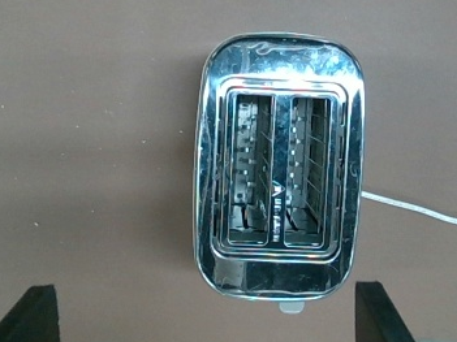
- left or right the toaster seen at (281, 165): right
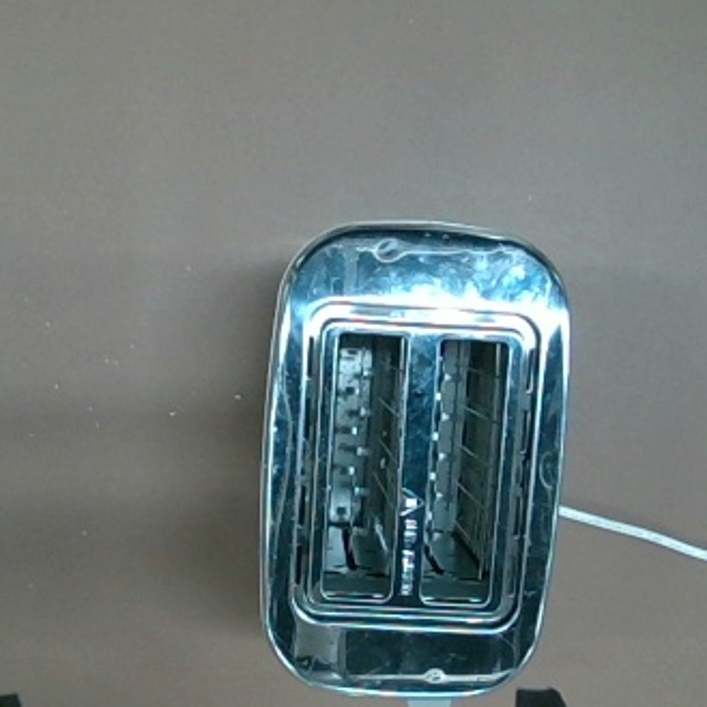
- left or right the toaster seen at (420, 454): right
